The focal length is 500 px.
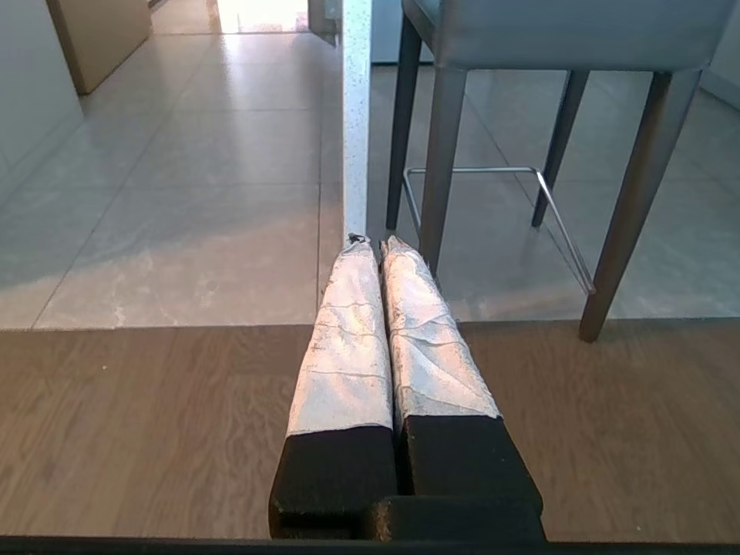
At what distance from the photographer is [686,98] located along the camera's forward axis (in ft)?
2.47

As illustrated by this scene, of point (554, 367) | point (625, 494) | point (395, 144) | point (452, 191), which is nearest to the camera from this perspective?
point (625, 494)

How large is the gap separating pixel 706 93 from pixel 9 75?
8.649 ft

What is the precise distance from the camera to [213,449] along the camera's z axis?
815 mm

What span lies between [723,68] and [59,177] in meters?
2.50

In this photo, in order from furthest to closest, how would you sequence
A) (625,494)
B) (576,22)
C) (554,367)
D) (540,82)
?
(540,82), (554,367), (625,494), (576,22)

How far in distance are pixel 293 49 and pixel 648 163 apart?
2.27 meters

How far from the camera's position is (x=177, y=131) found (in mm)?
1809

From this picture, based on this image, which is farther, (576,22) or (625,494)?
(625,494)

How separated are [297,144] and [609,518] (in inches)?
56.00

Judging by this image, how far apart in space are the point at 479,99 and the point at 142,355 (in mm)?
1731

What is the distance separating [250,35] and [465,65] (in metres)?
2.59

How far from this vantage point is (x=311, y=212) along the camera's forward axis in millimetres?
1393

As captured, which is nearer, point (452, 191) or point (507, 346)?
point (507, 346)

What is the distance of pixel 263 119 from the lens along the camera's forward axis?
1.90m

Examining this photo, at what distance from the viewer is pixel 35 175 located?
1.52 meters

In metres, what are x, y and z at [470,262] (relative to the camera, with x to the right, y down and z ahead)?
(0.246, -0.037, 1.245)

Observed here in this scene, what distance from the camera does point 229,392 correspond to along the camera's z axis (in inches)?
35.66

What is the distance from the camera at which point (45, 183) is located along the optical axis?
147.9cm

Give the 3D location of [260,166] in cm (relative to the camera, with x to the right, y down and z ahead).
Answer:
(-35.8, -36.1, 159.9)

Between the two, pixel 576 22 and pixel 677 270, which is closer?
pixel 576 22

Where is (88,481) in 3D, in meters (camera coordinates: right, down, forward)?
(-0.453, 0.329, 0.758)

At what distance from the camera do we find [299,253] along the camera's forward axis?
1243mm
